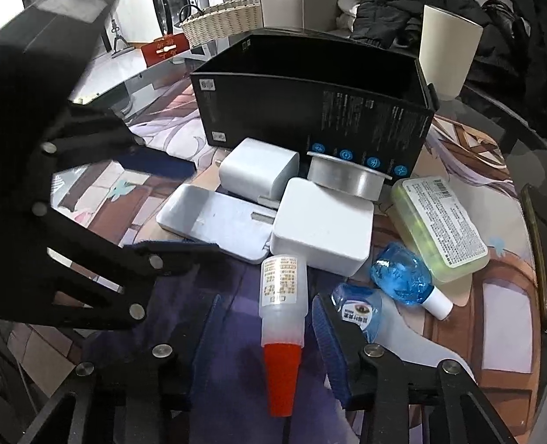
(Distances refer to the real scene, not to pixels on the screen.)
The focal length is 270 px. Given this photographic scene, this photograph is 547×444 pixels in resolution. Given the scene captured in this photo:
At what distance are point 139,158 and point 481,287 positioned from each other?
243 millimetres

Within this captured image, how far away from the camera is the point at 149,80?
1.323 ft

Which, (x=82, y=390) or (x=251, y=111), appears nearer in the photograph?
(x=82, y=390)

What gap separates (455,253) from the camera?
0.453 ft

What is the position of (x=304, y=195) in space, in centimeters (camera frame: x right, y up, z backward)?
(1.8, 1.5, -15.4)

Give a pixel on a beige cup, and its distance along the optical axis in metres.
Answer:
[448, 50], 0.233 metres

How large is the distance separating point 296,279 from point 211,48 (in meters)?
0.52

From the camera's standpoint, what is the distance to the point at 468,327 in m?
0.13

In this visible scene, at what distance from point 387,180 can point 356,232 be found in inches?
2.99

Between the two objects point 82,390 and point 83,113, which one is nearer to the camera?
point 82,390

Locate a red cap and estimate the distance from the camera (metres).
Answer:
(282, 376), 0.107 metres

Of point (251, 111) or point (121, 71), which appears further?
point (121, 71)

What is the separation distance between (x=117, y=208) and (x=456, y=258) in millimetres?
251

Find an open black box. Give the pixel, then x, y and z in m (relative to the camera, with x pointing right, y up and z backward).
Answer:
(310, 106), at (0.025, 0.077, -0.168)

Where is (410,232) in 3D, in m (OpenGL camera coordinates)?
(0.090, -0.006, -0.160)

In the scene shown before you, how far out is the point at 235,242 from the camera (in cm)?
16.4

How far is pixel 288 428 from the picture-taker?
0.11m

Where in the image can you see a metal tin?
(345, 176)

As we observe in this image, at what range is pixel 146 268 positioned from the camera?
0.354 feet

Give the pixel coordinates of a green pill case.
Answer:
[442, 229]

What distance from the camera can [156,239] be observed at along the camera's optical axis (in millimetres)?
177

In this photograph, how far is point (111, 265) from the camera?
9.7 cm
